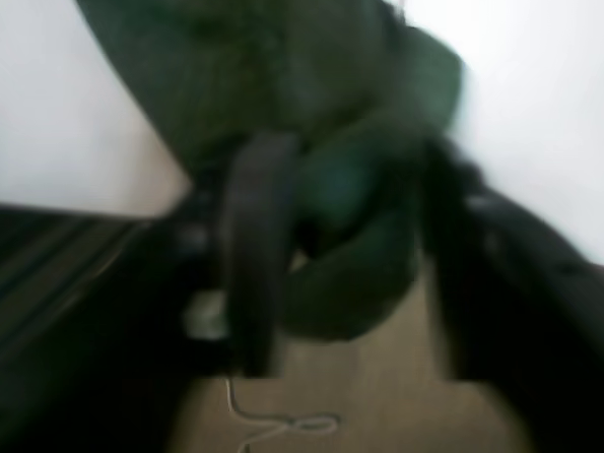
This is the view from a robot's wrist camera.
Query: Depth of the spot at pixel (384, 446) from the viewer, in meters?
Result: 1.21 m from the camera.
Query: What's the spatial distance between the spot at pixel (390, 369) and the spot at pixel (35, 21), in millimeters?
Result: Around 1050 mm, point to point.
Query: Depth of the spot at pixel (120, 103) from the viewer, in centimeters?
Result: Close to 18 cm.
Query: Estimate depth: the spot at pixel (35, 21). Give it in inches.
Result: It's 7 in away.
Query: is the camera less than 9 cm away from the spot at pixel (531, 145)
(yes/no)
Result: No.
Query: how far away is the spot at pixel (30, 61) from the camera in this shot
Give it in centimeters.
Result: It's about 18 cm away.
